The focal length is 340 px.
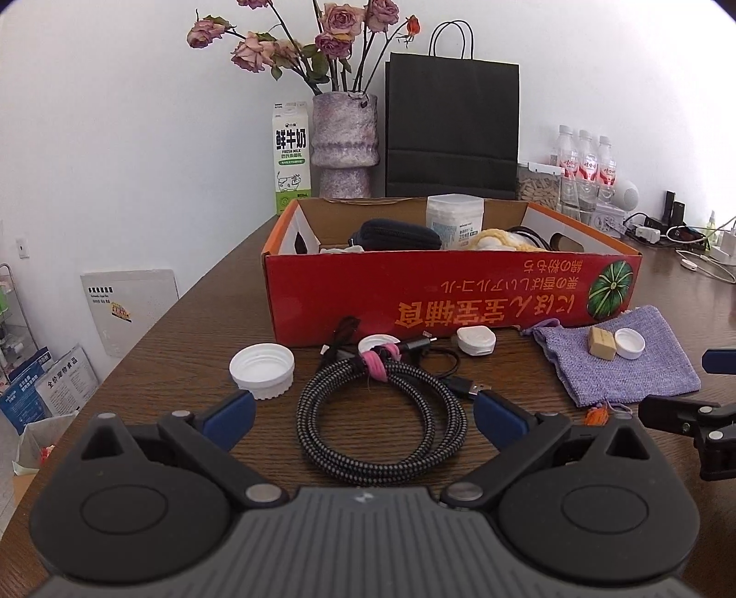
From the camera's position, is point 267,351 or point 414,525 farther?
point 267,351

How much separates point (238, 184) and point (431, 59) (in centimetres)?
51.6

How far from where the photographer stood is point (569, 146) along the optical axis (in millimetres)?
622

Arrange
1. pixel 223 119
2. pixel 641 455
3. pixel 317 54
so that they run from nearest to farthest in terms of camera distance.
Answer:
pixel 641 455 → pixel 317 54 → pixel 223 119

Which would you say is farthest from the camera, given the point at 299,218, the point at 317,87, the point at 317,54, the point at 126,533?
the point at 317,87

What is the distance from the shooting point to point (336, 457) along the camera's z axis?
149mm

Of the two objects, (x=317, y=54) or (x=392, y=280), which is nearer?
(x=392, y=280)

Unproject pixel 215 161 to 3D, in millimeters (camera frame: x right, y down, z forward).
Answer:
(-360, -351, 716)

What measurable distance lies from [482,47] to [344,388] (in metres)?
0.77

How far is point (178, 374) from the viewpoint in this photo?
0.22m

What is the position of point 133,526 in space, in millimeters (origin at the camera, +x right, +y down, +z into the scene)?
(-41, 38, 40)

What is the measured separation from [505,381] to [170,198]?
87.5 cm

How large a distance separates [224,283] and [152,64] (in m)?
0.75

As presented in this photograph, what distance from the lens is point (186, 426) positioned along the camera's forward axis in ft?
0.27

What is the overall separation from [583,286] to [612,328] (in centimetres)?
5.0

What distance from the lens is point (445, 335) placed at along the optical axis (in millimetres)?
255

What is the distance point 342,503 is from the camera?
0.06 metres

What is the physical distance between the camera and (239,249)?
47.3cm

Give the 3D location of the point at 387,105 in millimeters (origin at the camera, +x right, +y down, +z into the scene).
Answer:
(41, -386, 573)

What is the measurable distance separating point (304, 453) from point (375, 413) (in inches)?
2.05

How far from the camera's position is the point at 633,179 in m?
0.67

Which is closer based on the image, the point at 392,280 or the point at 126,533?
the point at 126,533

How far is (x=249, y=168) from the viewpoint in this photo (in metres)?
0.72
